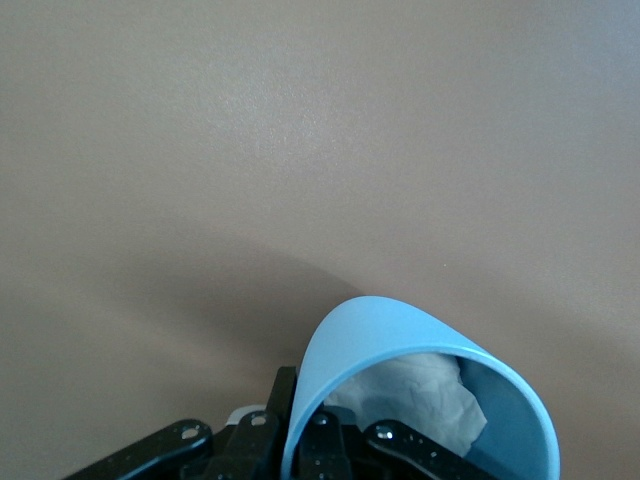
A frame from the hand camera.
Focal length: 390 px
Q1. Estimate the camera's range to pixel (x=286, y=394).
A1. Maybe 13.7 centimeters.

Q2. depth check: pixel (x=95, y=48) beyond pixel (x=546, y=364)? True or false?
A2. False

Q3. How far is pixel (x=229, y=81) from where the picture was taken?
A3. Roughly 20.9 centimeters from the viewpoint.

